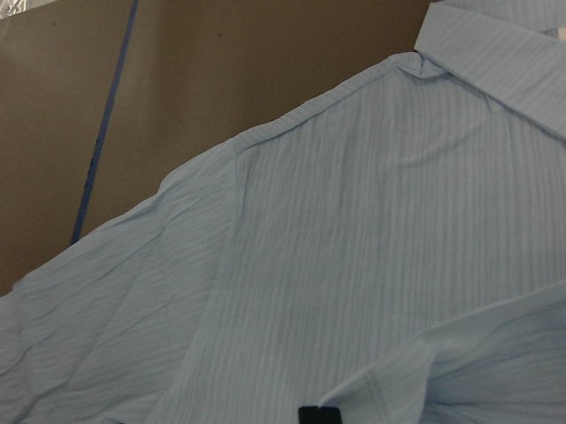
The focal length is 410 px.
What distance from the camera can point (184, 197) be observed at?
0.33 metres

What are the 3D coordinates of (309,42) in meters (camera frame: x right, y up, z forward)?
(0.021, 0.137, 0.334)

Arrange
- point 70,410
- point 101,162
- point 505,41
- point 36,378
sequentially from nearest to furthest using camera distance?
point 505,41 < point 70,410 < point 36,378 < point 101,162

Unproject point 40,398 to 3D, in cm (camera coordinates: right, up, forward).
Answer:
(-19.3, -15.0, 32.3)

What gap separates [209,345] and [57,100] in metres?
0.34

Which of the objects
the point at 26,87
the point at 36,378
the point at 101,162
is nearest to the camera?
the point at 36,378

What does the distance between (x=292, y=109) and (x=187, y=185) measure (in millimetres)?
104

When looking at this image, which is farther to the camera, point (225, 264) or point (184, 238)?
point (184, 238)

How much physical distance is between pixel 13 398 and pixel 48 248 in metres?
0.13

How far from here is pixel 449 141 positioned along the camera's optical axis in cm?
26.2

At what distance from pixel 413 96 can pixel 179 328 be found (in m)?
0.23

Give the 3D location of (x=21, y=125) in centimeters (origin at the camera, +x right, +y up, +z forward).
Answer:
(-29.5, 9.6, 45.8)

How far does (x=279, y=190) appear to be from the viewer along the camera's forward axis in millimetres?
301

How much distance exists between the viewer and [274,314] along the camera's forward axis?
271 mm

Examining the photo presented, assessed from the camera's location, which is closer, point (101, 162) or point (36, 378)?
point (36, 378)

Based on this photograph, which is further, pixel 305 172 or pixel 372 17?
pixel 372 17

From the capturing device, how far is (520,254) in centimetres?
22.6

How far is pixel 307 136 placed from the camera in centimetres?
30.6

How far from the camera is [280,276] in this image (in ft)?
0.91

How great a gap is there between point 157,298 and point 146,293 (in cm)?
1.2

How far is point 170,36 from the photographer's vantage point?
1.335ft

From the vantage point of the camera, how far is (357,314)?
250 millimetres

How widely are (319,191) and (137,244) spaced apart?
15.8 centimetres
